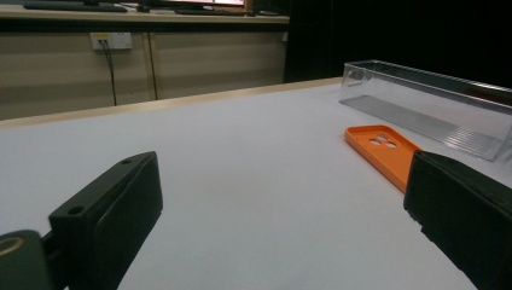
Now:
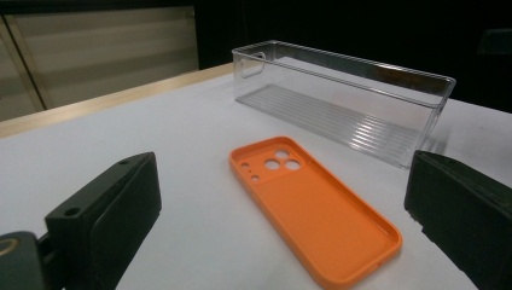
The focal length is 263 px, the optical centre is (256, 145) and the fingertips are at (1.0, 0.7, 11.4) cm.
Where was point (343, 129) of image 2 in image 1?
[431, 130]
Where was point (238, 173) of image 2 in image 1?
[354, 141]
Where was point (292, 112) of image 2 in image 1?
[389, 114]
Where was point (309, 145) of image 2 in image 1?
[405, 134]
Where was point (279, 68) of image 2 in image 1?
[379, 81]
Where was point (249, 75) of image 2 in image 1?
[352, 85]
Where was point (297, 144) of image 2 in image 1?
[396, 131]
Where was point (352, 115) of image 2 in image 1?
[438, 122]
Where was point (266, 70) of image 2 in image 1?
[366, 83]
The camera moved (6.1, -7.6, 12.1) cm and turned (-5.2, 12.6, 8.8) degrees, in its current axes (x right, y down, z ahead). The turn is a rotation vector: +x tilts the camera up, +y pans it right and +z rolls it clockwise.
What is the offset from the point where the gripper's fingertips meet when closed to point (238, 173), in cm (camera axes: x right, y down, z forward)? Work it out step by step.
Same point in image 1: (354, 141)
Lens distortion: small
With the camera's turn undone = (354, 141) rotated by (5.2, -12.6, -8.8) degrees = (289, 108)
Shift in y = 108 − 173 = -65 px
Pixels from centre = 108 − 145 = -37 px
Depth = (focal length × move down − pixels from centre × move ahead) / shift = (263 × (-7.6) − (-37) × 12.1) / (-65) = (-1998.8 − (-447.7)) / (-65) = -1551.1 / (-65) = 23.9 cm
Right of the camera = (x − centre x) × depth / focal length = (238 − 256) × 23.9 / 263 = -1.6 cm
Down from the camera = (y − centre y) × depth / focal length = (173 − 145) × 23.9 / 263 = 2.5 cm
Offset = (right, down, depth) − fingertips = (-1.6, 2.5, 23.9) − (1.0, 0.7, 11.4) = (-2.6, 1.8, 12.5) cm
If I closed now, would that point be between the fingertips? no
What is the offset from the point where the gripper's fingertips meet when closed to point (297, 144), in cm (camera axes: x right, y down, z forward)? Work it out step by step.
Same point in image 1: (396, 131)
Lens distortion: small
With the camera's turn undone = (396, 131) rotated by (5.2, -12.6, -8.8) degrees = (325, 93)
Shift in y = 93 − 144 = -51 px
Pixels from centre = 93 − 145 = -52 px
Depth = (focal length × move down − pixels from centre × move ahead) / shift = (263 × (-7.6) − (-52) × 12.1) / (-51) = (-1998.8 − (-629.2)) / (-51) = -1369.6 / (-51) = 26.9 cm
Right of the camera = (x − centre x) × depth / focal length = (297 − 256) × 26.9 / 263 = 4.2 cm
Down from the camera = (y − centre y) × depth / focal length = (144 − 145) × 26.9 / 263 = -0.1 cm
Offset = (right, down, depth) − fingertips = (4.2, -0.1, 26.9) − (1.0, 0.7, 11.4) = (3.2, -0.8, 15.5) cm
If I closed now, would that point be between the fingertips? no
